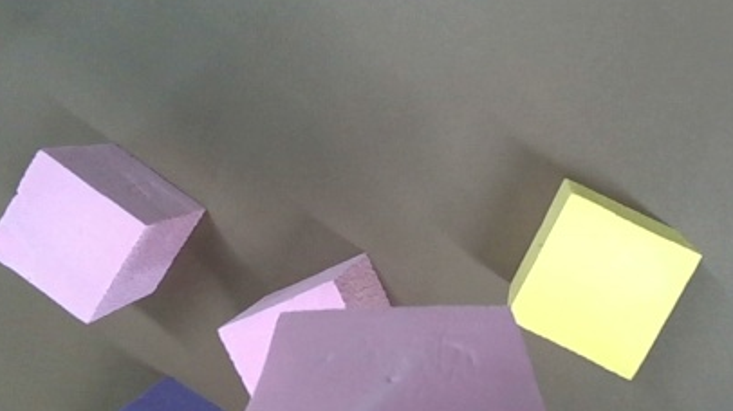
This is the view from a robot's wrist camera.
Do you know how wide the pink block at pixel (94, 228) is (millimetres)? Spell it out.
Eighty-five millimetres

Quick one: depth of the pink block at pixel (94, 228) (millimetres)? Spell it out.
Three hundred twenty-three millimetres

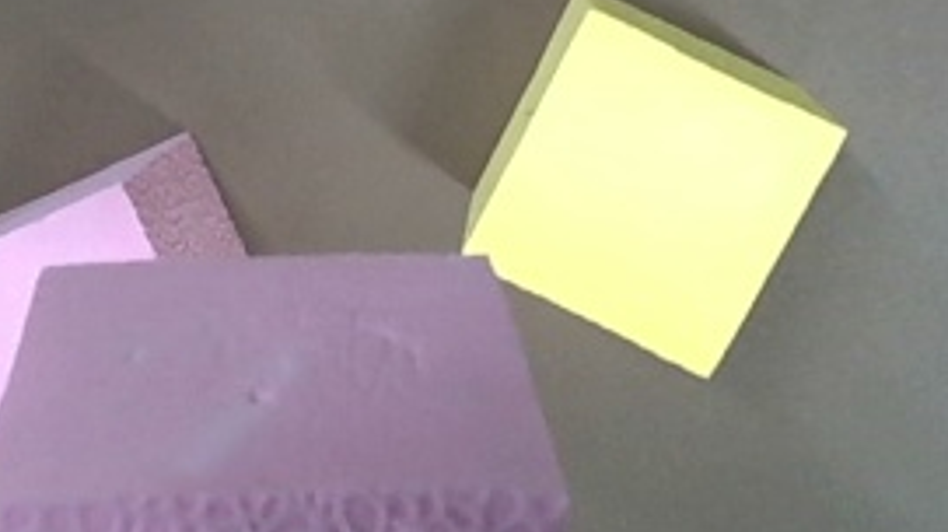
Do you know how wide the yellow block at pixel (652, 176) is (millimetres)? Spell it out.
Sixty-three millimetres

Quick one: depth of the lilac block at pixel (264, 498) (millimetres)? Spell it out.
One hundred twenty-three millimetres

